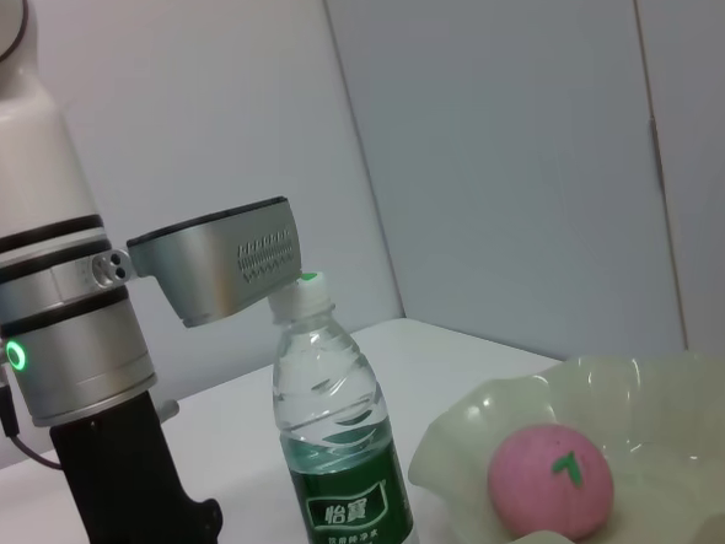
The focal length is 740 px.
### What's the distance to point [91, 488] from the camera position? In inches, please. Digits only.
12.3

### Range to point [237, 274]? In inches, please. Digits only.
12.9

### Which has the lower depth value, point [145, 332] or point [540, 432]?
point [540, 432]

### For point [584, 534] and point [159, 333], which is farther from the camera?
point [159, 333]

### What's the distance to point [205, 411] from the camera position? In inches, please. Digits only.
29.3

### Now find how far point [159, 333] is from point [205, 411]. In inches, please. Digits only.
4.7

